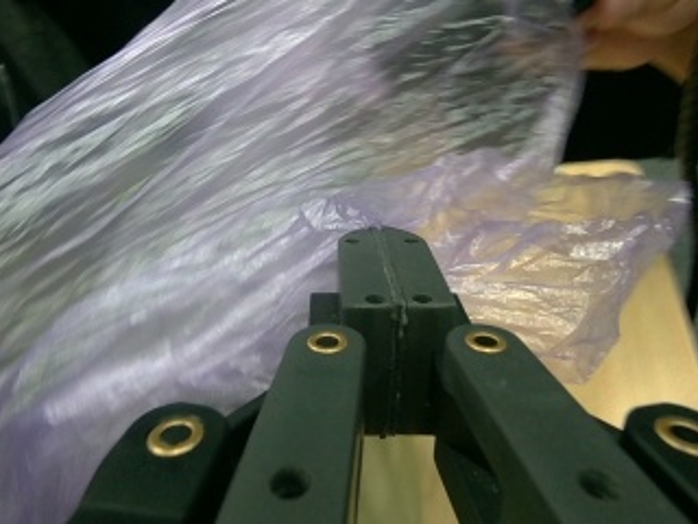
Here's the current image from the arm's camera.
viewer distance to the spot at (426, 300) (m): 0.09
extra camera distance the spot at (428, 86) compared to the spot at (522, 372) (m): 0.06
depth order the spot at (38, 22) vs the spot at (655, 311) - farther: spot at (38, 22)
